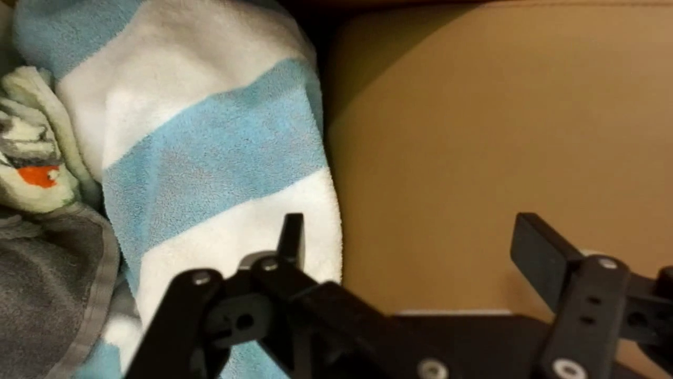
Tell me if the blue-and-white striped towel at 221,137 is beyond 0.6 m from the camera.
No

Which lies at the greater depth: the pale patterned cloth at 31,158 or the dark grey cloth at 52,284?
Farther: the dark grey cloth

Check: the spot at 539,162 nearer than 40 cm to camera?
Yes

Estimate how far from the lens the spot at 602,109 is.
I'd say 21 cm.

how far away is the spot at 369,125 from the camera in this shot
The spot at 369,125 sits about 33 cm away.

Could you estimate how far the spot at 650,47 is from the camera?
Depth: 20 cm.

